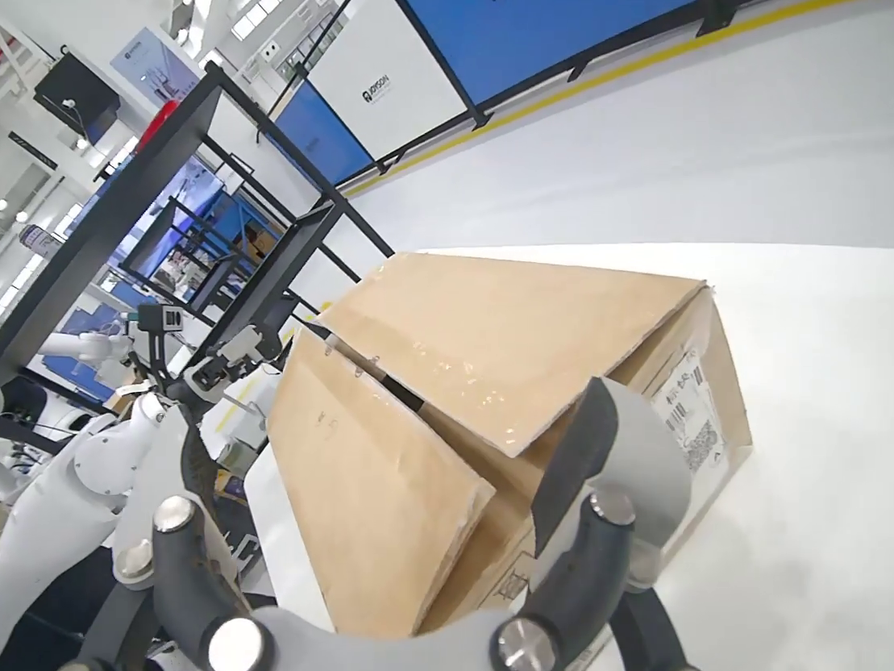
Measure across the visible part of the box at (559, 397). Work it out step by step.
Real span ≈ 29.8 cm
Endpoints: (284, 482), (728, 346)
Apparent span = √((728 - 284)² + (482 - 346)²) = 464 px
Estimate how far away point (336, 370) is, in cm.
30.6
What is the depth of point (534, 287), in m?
0.240
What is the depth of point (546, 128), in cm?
211.9
